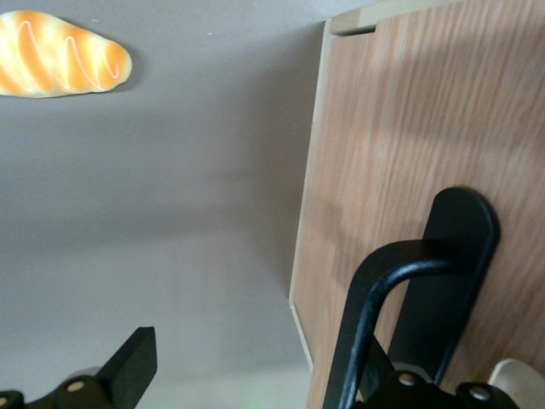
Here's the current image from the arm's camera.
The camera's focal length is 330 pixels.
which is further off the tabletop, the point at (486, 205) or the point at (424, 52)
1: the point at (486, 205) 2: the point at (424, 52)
1: the point at (486, 205)
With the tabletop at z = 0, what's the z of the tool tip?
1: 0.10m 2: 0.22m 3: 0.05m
2: 0.22m
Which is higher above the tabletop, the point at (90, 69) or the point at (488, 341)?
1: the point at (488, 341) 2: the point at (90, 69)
1: the point at (488, 341)
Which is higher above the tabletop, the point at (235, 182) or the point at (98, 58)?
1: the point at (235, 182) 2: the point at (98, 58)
2: the point at (98, 58)
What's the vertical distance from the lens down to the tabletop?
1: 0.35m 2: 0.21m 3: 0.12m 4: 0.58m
1: 0.35m
